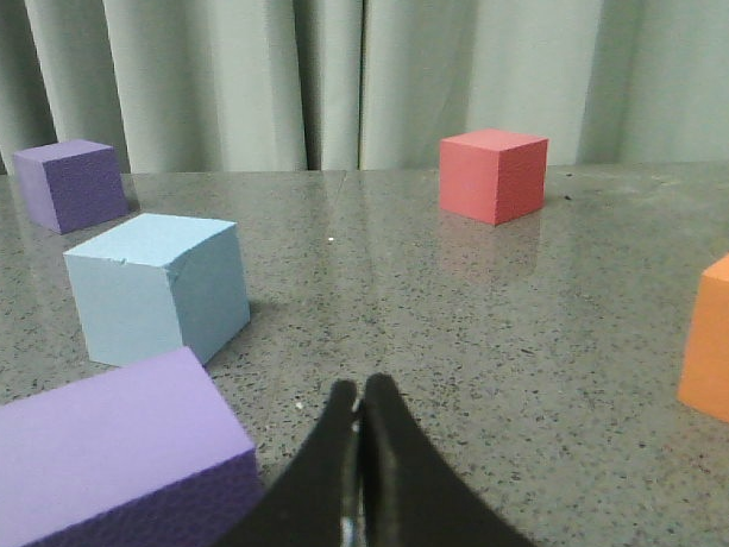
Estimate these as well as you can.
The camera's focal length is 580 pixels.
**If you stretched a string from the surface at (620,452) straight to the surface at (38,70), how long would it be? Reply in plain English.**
Measured point to point, the surface at (620,452) and the surface at (38,70) are 27.0 inches apart.

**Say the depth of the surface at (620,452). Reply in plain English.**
From where the picture was taken, the surface at (620,452) is about 9.1 inches away.

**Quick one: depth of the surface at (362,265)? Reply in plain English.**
The distance between the lens and the surface at (362,265) is 15.7 inches.

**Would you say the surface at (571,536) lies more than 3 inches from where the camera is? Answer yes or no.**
yes

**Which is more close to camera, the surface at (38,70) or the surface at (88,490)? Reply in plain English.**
Between the surface at (38,70) and the surface at (88,490), the one more in the foreground is the surface at (88,490).

